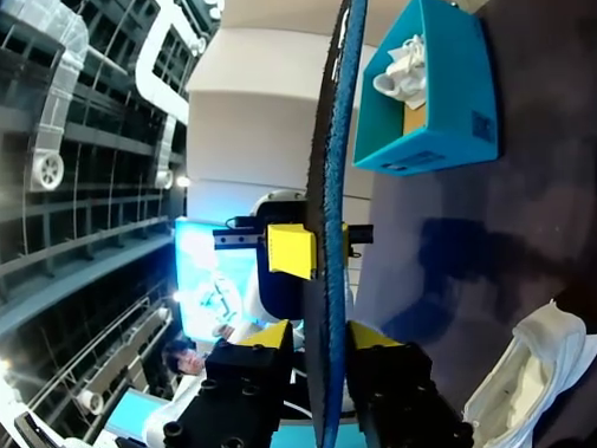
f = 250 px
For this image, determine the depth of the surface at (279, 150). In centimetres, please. About 172 cm
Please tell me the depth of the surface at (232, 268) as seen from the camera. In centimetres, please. About 169 cm
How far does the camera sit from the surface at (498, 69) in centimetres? About 25 cm
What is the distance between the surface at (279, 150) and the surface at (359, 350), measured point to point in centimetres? About 174 cm
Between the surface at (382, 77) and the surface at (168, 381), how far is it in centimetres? About 748 cm
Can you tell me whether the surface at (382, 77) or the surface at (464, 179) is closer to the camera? The surface at (464, 179)
